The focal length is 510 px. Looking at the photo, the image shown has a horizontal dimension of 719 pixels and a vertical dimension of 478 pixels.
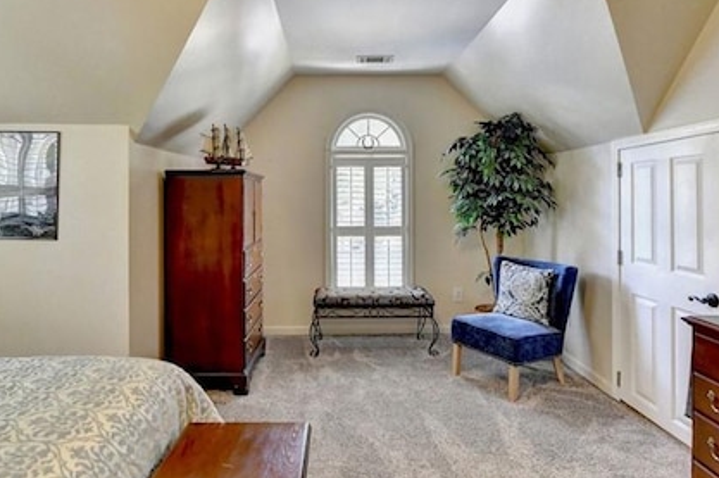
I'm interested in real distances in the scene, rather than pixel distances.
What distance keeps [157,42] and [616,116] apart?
112 inches

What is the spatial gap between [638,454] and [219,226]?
2.85m

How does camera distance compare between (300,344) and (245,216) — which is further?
(300,344)

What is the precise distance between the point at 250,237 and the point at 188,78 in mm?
1352

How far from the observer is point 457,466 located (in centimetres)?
274

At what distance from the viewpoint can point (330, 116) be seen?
5174mm

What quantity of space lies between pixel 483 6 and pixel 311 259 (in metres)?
2.90

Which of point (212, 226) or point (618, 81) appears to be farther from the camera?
point (212, 226)

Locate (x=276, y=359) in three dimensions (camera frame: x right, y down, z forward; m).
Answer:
(-0.72, 1.02, 4.42)

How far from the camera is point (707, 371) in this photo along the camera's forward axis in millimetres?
2023

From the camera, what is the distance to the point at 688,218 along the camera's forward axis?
2933 millimetres

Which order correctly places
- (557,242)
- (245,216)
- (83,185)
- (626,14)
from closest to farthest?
(626,14) < (83,185) < (245,216) < (557,242)

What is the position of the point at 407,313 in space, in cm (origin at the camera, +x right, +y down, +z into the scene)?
(44, 69, 493)

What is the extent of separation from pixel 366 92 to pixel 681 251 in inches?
126

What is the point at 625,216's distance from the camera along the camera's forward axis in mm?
3552

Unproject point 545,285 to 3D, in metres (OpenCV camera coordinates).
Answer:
(1.39, 0.34, 3.99)

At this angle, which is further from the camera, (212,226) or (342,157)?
(342,157)

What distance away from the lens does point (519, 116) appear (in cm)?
452

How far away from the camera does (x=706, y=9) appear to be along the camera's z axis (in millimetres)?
2607

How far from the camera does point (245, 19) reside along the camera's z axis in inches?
121

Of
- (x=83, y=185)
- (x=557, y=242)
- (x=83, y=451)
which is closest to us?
(x=83, y=451)

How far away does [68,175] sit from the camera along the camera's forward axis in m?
3.13

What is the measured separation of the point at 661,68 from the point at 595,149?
1.07 m
